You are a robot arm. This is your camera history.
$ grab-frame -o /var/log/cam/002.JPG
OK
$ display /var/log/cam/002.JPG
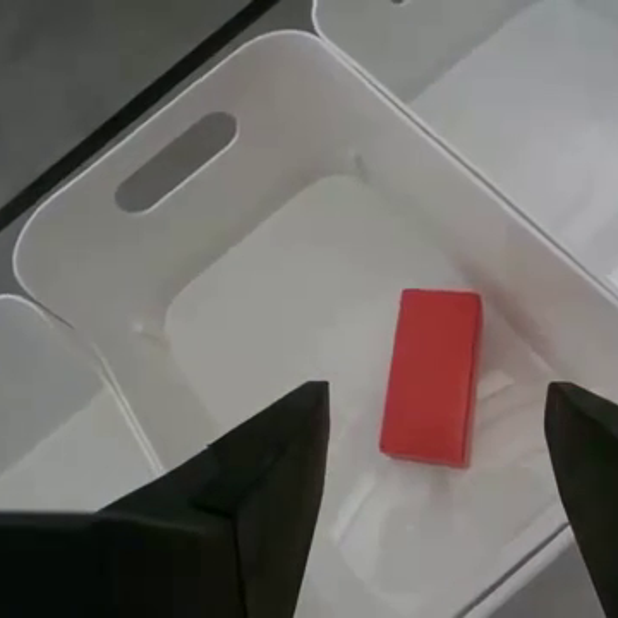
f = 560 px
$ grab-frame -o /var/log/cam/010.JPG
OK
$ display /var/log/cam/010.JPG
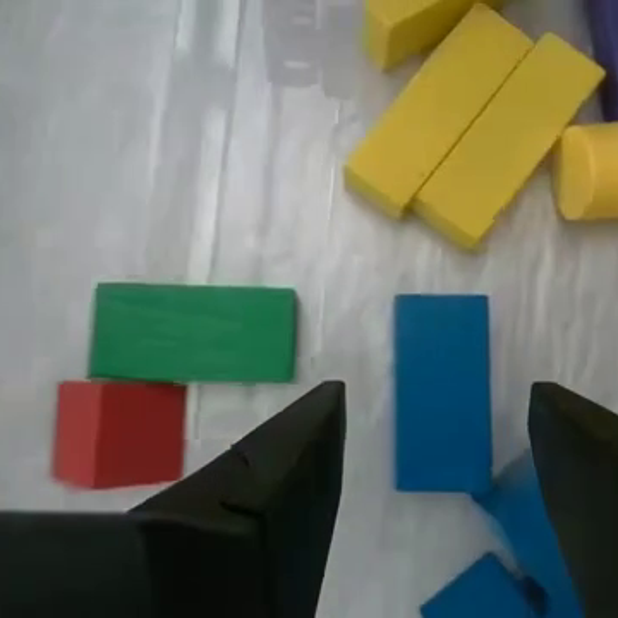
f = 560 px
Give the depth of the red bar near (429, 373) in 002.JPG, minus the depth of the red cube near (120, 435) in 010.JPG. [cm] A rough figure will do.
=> 3
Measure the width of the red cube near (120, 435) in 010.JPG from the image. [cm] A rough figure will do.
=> 4
